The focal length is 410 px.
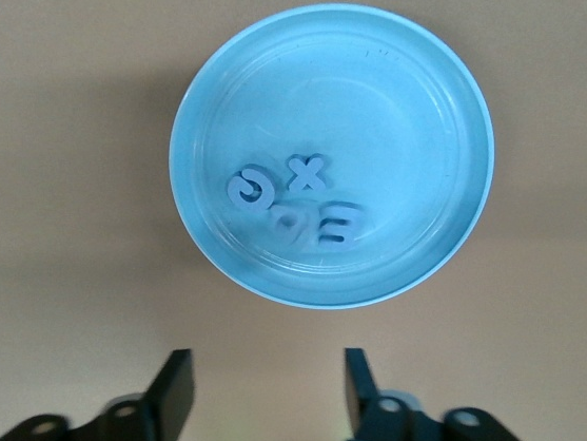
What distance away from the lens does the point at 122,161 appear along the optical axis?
27.5cm

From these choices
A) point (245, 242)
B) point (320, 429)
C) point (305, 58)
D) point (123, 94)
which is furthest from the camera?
point (320, 429)

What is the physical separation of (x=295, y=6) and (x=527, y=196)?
19.3 cm

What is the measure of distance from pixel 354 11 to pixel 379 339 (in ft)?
0.807

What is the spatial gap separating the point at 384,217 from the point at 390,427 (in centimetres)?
18.8

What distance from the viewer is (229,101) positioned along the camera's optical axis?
9.66 inches

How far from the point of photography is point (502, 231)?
28.6cm

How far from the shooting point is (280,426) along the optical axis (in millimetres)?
395

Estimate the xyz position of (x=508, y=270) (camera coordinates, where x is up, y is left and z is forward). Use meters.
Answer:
(-0.037, -0.159, 0.300)

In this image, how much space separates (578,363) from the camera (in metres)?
0.339

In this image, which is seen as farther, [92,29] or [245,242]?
[245,242]

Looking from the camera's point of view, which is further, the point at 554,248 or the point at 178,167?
the point at 554,248

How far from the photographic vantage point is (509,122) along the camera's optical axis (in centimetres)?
25.1

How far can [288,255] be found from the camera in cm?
29.5

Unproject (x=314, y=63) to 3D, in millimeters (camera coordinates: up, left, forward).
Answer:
(91, -12, 236)

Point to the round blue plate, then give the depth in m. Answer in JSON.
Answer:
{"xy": [429, 91], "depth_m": 0.237}

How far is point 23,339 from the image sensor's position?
35.7 centimetres

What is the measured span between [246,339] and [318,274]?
0.095 m
